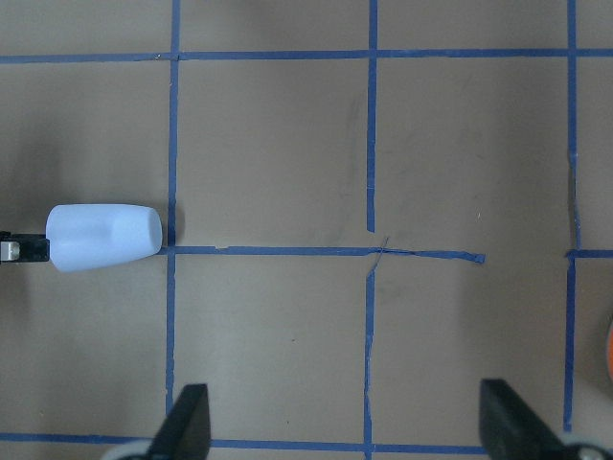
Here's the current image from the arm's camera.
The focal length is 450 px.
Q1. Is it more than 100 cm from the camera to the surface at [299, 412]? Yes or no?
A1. No.

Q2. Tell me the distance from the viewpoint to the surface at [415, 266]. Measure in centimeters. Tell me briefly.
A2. Around 54 cm.

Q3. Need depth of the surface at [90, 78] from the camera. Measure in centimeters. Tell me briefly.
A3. About 56 cm.

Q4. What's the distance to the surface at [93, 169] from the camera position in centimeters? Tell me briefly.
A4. Around 55 cm.

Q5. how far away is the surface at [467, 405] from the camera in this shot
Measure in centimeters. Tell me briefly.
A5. Depth: 53 cm.

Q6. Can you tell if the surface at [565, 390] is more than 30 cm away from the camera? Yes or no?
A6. Yes.

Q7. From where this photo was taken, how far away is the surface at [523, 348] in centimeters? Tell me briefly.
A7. Depth: 53 cm.

